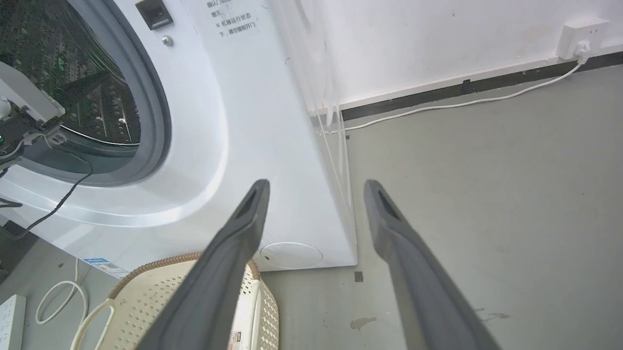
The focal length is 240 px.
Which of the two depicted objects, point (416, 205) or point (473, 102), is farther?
point (473, 102)

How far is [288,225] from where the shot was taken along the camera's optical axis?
360 millimetres

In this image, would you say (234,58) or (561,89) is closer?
(234,58)

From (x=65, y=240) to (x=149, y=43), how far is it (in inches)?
19.59

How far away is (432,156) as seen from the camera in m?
0.622

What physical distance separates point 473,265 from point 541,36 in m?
0.668

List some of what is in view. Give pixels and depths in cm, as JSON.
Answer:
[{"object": "washing machine", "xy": [253, 122], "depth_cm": 23.3}]

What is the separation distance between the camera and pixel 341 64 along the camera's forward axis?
71.2cm

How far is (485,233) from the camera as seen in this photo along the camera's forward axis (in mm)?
455

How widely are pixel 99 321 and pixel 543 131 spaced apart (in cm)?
120.0

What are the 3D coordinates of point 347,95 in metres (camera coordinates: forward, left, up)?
(0.787, -0.130, 0.252)

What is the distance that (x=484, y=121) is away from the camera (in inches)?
25.58

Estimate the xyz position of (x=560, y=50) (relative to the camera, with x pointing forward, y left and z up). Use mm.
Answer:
(638, -728, 349)

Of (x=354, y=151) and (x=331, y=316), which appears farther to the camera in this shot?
(x=354, y=151)

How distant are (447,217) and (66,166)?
2.248ft

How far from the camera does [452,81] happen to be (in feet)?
2.334

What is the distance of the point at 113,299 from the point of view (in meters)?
0.408

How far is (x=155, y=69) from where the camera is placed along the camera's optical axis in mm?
223
